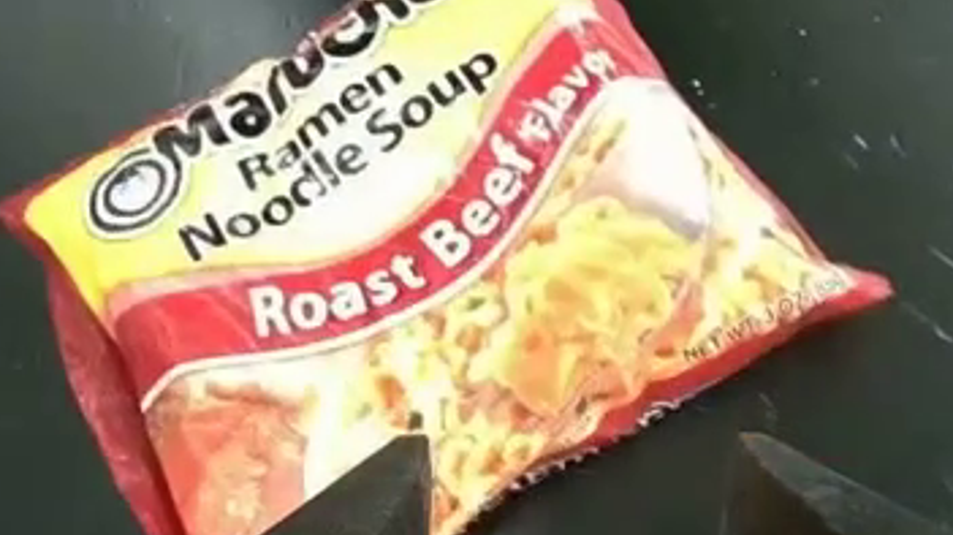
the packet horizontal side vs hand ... Left
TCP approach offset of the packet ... 2.3 in
